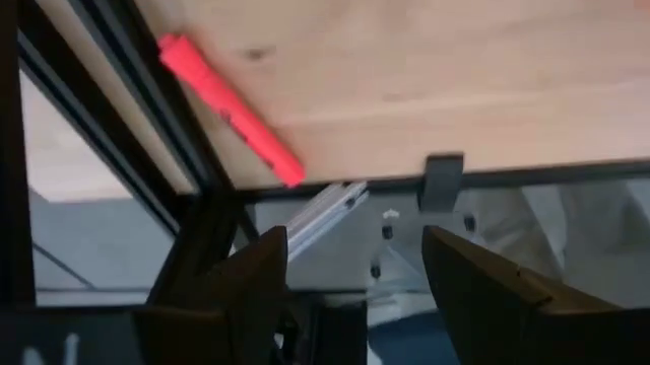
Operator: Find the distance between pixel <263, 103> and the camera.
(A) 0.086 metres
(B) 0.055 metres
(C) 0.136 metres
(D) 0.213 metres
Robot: D
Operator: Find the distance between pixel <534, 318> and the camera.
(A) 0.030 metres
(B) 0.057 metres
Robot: B
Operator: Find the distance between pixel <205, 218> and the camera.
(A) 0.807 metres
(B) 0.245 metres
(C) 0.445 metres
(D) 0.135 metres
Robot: B
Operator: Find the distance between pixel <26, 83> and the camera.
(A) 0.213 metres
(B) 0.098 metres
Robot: A
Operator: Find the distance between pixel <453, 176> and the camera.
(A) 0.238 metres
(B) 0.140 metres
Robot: A
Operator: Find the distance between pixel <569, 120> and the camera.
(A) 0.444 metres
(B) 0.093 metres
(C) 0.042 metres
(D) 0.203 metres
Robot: D
